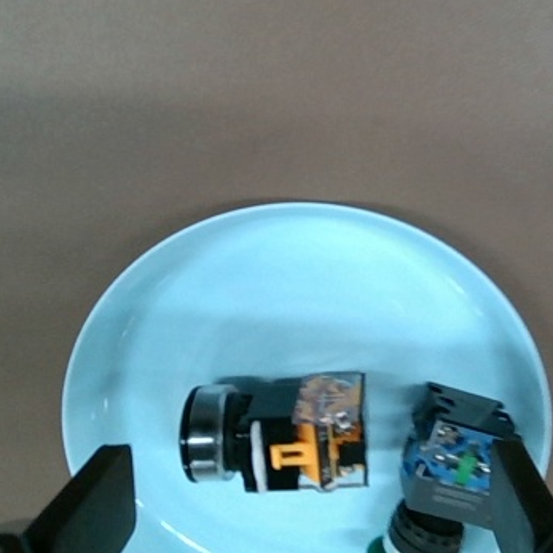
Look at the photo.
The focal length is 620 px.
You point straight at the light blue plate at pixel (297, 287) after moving 1.2 cm left and 3.1 cm up.
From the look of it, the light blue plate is 23.8 cm from the camera.
